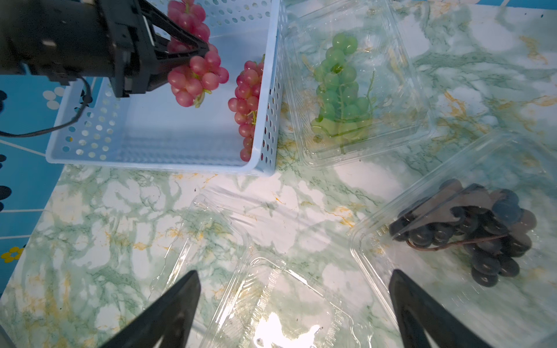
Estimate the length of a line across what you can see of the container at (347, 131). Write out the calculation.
Real span ~ 17.0 cm
Edges: (287, 100), (408, 60)
Apparent span = sqrt((408 - 287)**2 + (100 - 60)**2) = 127 px
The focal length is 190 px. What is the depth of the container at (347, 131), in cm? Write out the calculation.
Distance = focal length * real span / apparent span = 190 * 17.0 / 127 = 25.4 cm
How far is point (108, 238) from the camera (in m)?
0.32
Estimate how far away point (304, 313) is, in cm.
22.7
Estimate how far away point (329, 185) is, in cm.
25.1
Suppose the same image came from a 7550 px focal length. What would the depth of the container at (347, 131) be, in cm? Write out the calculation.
Distance = focal length * real span / apparent span = 7550 * 17.0 / 127 = 1010.6 cm
